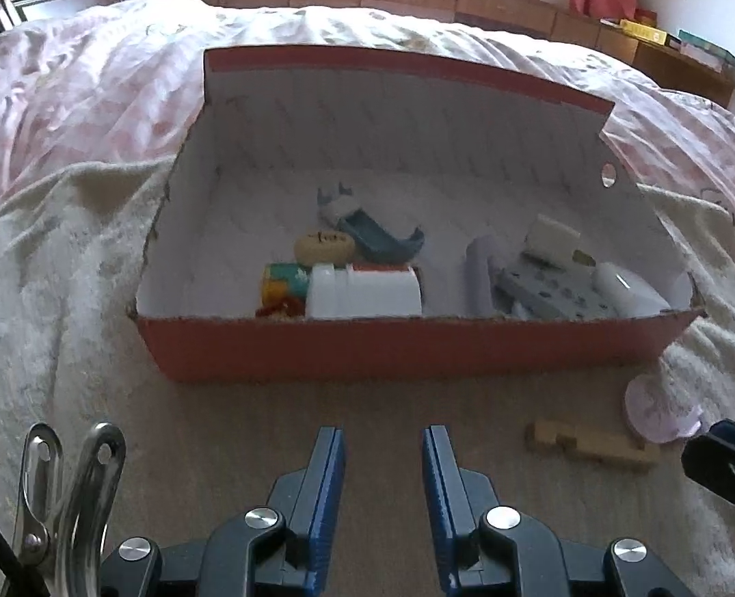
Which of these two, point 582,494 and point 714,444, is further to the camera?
point 582,494

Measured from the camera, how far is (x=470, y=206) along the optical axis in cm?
27.3

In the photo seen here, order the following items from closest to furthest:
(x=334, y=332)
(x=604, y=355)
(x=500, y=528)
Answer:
(x=500, y=528) < (x=334, y=332) < (x=604, y=355)

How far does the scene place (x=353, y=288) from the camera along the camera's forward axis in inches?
6.47

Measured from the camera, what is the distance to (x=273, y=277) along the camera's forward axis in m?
0.202

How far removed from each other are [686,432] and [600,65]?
130.3 centimetres

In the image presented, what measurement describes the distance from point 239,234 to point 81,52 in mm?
567

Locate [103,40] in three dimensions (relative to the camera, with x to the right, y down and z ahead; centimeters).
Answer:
(-45.2, -44.8, 51.3)

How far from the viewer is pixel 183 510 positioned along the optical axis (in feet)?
0.459

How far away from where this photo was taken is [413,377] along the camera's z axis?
187 mm

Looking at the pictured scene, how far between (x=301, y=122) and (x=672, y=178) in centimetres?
39.8

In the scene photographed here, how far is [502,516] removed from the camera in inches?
2.91

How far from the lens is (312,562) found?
64mm

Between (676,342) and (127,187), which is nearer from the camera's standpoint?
(676,342)

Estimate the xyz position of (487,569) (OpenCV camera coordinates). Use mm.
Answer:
(22, 50, 64)

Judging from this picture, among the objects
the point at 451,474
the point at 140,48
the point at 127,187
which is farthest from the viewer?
the point at 140,48

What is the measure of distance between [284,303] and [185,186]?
0.280 ft

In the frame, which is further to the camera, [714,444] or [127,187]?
[127,187]

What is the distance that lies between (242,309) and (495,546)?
0.164m

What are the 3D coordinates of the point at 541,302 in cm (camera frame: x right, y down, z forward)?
(8.7, 0.1, 19.7)

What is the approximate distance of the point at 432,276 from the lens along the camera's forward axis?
0.745 feet

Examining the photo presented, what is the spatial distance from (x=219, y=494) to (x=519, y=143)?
0.283m

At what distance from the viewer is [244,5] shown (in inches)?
70.76
